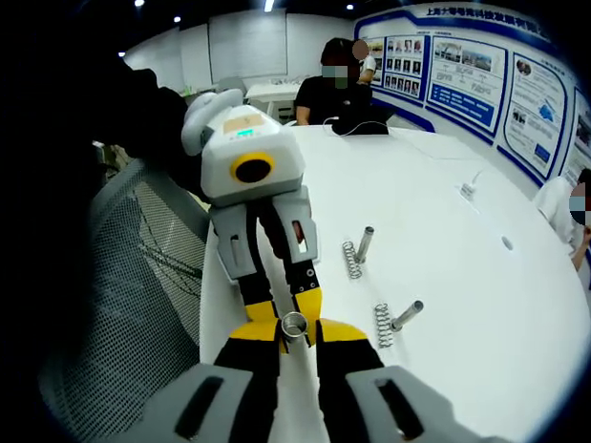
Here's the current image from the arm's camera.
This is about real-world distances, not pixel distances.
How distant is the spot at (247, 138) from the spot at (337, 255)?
206mm
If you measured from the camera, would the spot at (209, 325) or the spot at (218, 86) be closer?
the spot at (209, 325)
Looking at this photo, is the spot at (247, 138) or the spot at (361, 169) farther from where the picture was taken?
the spot at (361, 169)
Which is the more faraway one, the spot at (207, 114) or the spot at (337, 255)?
the spot at (337, 255)
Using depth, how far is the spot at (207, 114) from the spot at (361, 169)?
402mm
